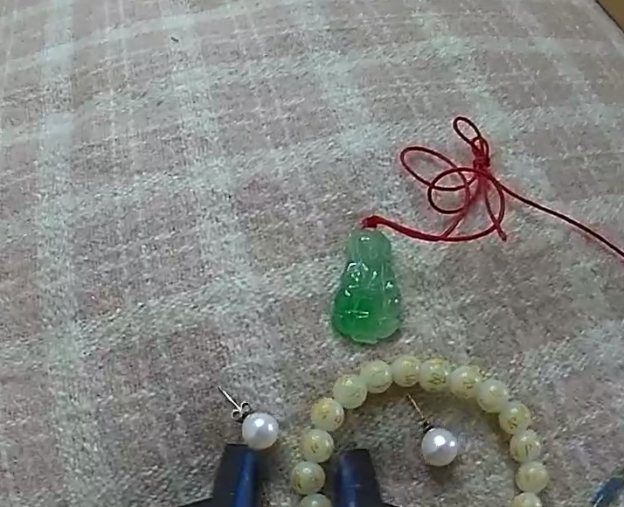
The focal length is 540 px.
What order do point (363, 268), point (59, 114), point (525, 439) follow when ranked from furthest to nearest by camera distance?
point (59, 114)
point (363, 268)
point (525, 439)

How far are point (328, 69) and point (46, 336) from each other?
0.12 m

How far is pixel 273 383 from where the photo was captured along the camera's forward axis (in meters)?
0.12

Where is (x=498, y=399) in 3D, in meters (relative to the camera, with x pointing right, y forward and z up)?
(0.045, 0.120, -0.034)

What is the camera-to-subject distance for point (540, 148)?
167 mm

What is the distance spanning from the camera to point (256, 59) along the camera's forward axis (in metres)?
0.18

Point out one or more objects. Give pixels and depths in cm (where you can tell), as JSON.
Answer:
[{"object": "yellow bead bracelet", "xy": [502, 418]}, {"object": "jade pendant", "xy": [367, 292], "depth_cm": 13.5}]

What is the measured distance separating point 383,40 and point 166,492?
0.17m

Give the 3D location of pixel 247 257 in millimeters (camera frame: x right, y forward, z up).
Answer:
(-16, 139, -1)

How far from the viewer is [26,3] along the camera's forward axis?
0.20 meters

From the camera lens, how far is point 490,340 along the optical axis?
131 millimetres

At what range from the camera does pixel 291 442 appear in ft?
0.38

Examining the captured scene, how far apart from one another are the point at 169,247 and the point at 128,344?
0.093ft

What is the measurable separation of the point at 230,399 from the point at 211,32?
0.14 m

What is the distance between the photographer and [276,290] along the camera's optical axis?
0.13 m

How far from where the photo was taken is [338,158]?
0.16 meters

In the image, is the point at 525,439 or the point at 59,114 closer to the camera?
the point at 525,439

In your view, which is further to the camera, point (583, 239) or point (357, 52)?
point (357, 52)
